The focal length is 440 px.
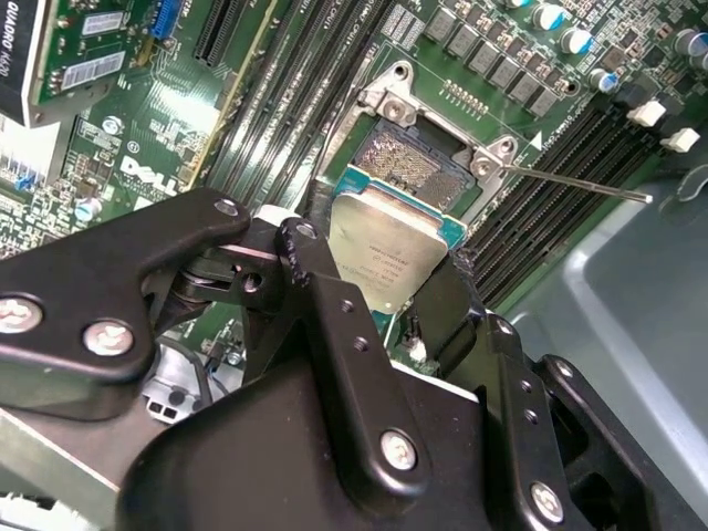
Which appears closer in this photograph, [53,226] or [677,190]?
[677,190]

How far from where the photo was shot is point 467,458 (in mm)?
76

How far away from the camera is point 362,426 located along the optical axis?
61mm

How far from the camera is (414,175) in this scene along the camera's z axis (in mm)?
194

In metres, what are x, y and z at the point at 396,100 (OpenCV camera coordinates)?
(0.018, -0.065, 0.174)

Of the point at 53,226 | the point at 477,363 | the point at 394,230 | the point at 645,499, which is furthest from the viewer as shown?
the point at 53,226

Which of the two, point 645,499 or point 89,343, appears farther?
point 645,499

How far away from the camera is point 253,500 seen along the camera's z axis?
0.05 m

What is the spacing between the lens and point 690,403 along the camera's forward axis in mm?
141

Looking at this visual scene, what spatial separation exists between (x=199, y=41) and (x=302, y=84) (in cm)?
4.1

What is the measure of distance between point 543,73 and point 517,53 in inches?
0.54

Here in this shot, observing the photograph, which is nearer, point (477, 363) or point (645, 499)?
point (645, 499)

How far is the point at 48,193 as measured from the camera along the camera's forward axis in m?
0.20

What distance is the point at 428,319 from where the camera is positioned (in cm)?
14.2

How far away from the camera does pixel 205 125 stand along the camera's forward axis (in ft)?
0.61

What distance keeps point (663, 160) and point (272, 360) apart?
191 millimetres

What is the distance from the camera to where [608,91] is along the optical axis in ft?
0.56

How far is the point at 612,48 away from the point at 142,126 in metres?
0.19

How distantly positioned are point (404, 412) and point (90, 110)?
0.19 meters

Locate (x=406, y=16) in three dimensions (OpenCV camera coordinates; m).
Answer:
(0.020, -0.092, 0.162)

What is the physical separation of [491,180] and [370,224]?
82mm

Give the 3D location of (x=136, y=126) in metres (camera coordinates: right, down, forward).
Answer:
(-0.093, -0.059, 0.187)

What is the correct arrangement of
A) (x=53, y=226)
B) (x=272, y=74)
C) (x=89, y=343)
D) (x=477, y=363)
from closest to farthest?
1. (x=89, y=343)
2. (x=477, y=363)
3. (x=272, y=74)
4. (x=53, y=226)
